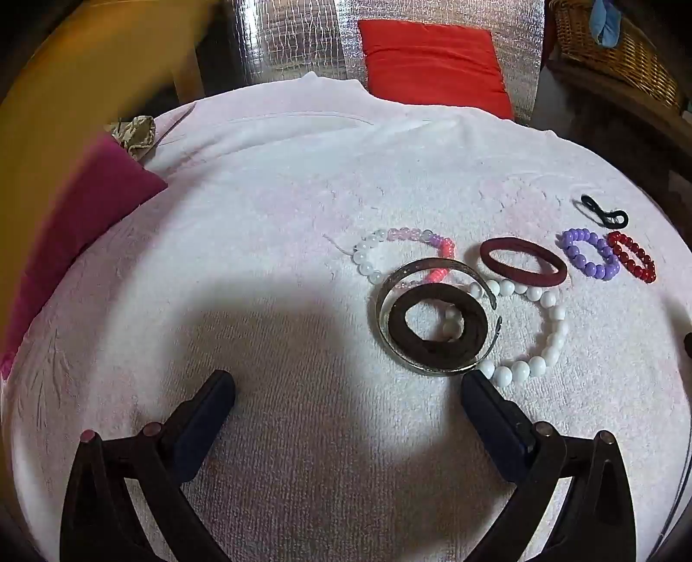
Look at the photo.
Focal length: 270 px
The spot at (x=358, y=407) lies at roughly 10.0 centimetres from the camera.
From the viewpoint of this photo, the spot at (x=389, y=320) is 12.1 centimetres away.
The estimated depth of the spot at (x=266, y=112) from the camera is 33.6 centimetres.
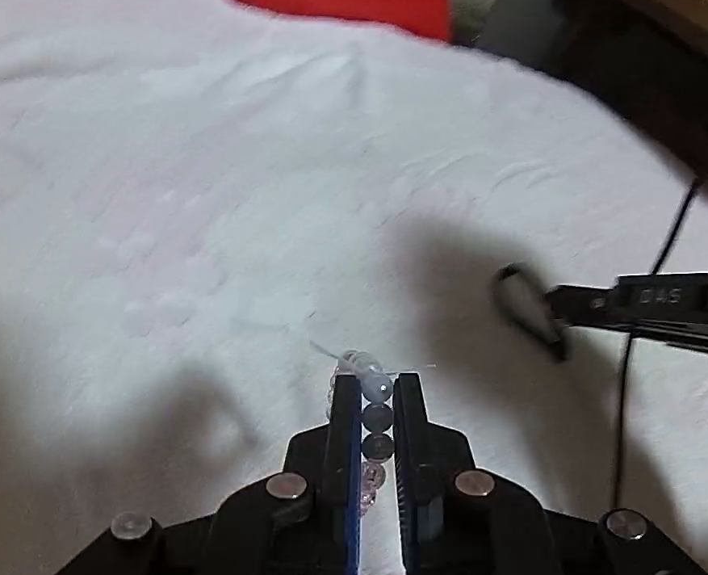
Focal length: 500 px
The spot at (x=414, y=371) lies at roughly 24.1 centimetres from the camera.
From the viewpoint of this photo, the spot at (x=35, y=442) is 16.1 centimetres away.
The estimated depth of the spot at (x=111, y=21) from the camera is 39.1 centimetres.
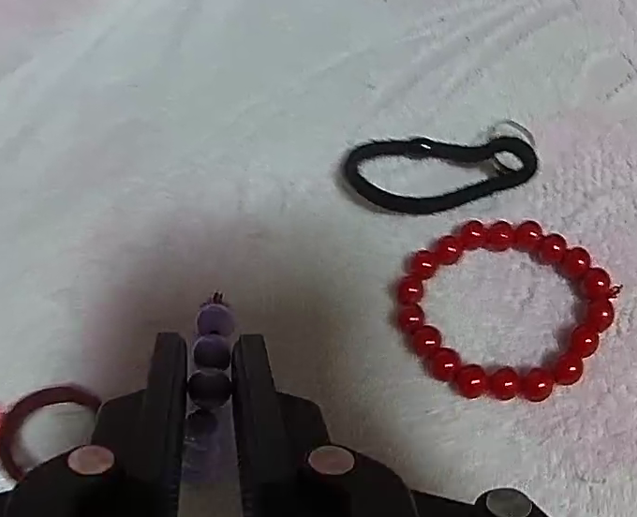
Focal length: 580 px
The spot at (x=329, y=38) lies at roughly 26.0 centimetres from the camera.
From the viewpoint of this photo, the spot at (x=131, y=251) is 22.3 centimetres away.
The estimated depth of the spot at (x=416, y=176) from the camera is 20.3 centimetres.
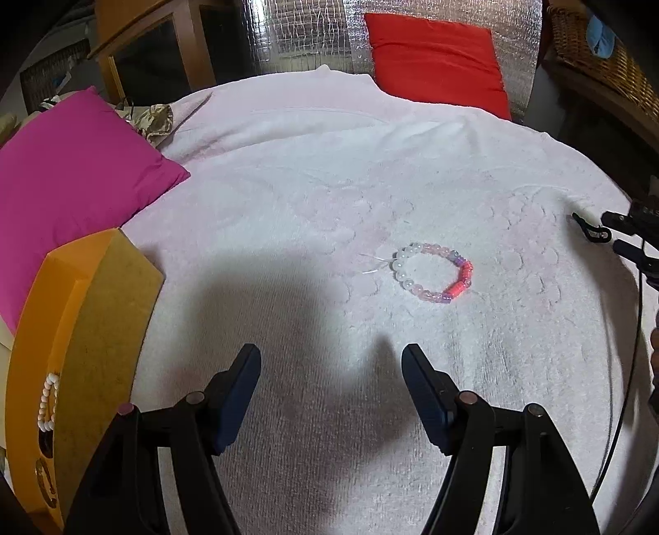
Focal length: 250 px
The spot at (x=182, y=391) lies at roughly 12.7 centimetres from the camera.
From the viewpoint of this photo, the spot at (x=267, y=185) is 24.1 centimetres away.
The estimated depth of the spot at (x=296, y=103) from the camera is 34.5 centimetres.
